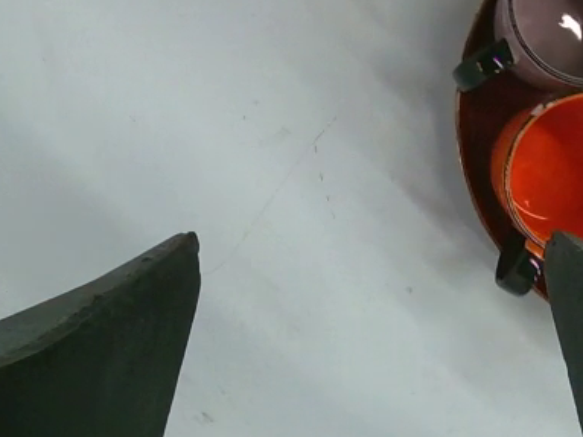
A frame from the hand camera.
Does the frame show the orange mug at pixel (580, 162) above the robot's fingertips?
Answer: Yes.
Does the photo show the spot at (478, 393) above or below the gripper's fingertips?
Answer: Below.
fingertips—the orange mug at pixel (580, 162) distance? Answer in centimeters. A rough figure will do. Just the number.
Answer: 27
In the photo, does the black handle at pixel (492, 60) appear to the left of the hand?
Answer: No.
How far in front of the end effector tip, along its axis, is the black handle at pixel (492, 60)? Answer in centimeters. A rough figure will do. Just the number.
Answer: 16
